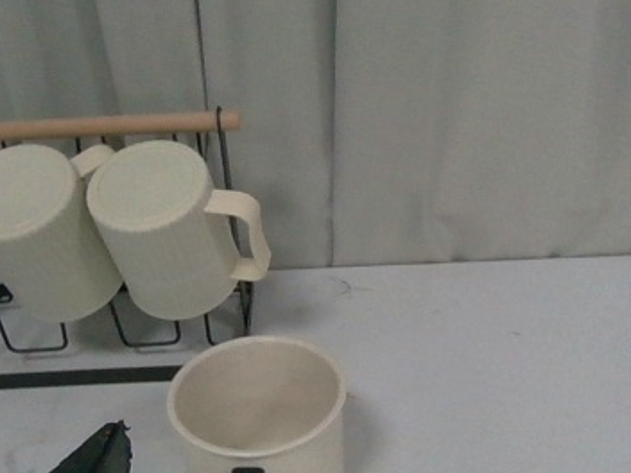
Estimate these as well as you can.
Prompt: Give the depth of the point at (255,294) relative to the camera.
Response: About 61.4 centimetres

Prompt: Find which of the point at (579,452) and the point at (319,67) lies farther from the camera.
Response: The point at (319,67)

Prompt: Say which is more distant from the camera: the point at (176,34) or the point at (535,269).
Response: The point at (535,269)

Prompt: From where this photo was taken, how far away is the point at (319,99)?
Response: About 54.8 centimetres

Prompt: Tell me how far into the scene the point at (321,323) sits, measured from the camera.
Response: About 57.2 centimetres

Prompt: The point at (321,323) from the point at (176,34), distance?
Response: About 24.3 centimetres

